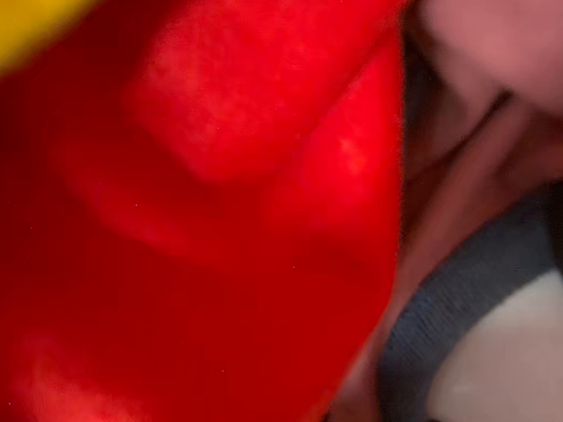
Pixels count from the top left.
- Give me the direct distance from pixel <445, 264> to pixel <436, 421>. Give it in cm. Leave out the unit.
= 3.7
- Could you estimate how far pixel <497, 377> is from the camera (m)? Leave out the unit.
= 0.076
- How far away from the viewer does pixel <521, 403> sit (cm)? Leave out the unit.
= 7.2
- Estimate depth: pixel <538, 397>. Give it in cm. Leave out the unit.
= 7.0
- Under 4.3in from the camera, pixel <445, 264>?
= Yes.
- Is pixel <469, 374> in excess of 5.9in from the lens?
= No.
